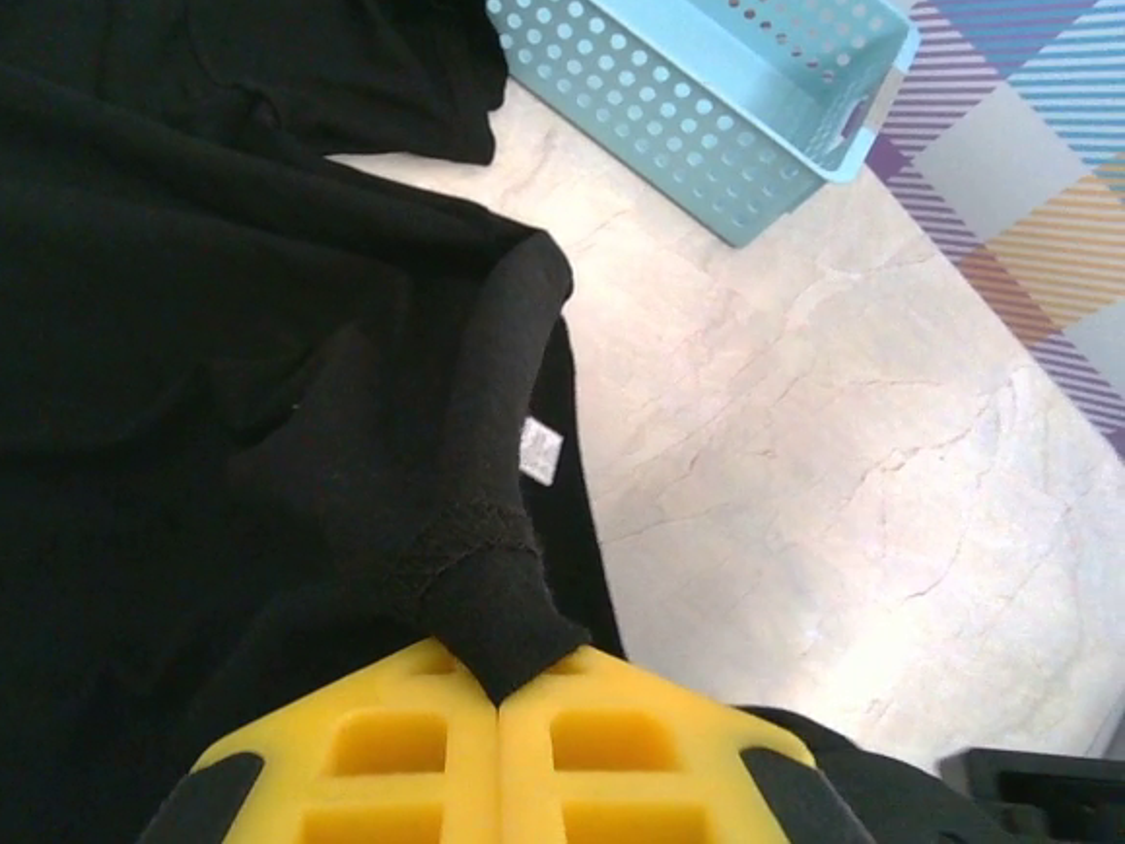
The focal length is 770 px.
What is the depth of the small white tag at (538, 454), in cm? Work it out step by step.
Real size ~ 2.5 cm
Opposite edges: (534, 476), (544, 427)
Size in the image = sqrt((544 - 534)**2 + (476 - 427)**2) = 50 px
Depth = focal length * real size / size in the image = 770 * 2.5 / 50 = 38.5 cm
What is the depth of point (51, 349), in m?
0.30
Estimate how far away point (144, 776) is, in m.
0.26
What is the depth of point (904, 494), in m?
0.44
